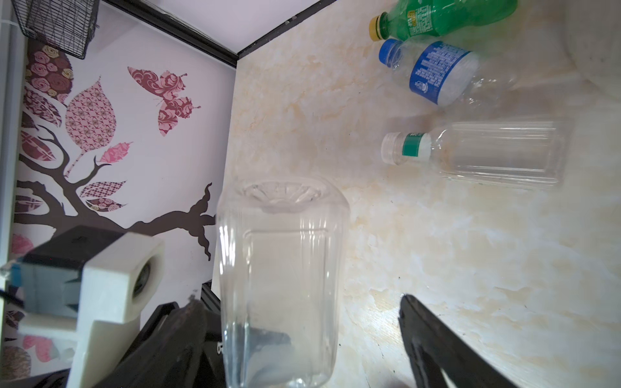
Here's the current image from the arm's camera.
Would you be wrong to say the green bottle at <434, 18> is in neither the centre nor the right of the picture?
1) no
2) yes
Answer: 2)
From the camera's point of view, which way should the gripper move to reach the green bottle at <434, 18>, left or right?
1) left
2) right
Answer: 2)
